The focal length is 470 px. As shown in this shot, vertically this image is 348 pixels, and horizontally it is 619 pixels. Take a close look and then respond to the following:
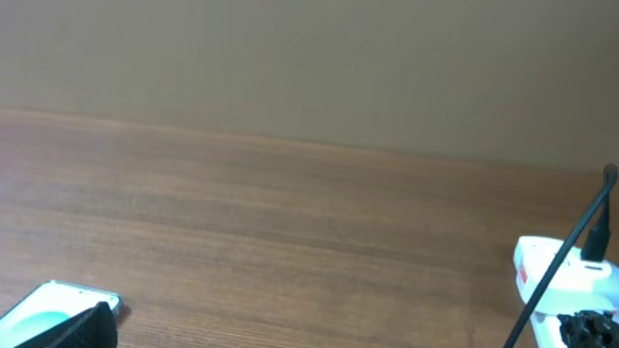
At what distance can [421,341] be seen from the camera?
0.34 metres

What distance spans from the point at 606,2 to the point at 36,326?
628 mm

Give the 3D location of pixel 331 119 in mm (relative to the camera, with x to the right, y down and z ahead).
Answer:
(31, -73, 632)

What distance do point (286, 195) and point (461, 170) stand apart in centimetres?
23.1

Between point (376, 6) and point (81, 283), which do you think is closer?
point (81, 283)

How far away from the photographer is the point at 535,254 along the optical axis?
385 mm

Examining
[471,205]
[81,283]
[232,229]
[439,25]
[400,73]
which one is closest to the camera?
[81,283]

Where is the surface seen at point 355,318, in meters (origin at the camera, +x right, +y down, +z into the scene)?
(0.036, 0.109, 0.358)

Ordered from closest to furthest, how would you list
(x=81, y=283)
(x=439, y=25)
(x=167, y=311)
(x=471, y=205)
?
(x=167, y=311), (x=81, y=283), (x=471, y=205), (x=439, y=25)

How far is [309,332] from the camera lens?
13.58 inches

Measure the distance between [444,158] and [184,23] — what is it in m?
0.38

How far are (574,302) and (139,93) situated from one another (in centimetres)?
58.2

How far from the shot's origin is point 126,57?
25.39 inches

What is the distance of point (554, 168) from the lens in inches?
23.72

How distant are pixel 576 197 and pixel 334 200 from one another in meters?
0.29

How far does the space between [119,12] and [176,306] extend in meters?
0.42

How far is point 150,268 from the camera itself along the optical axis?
402 mm

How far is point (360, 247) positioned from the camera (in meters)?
0.44

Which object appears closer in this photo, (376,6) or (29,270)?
(29,270)

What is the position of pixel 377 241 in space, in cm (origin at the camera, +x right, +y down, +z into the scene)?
(6.6, 6.4, 44.7)

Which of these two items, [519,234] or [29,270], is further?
[519,234]

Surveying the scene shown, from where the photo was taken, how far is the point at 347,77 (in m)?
0.60

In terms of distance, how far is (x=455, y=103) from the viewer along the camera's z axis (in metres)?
0.59
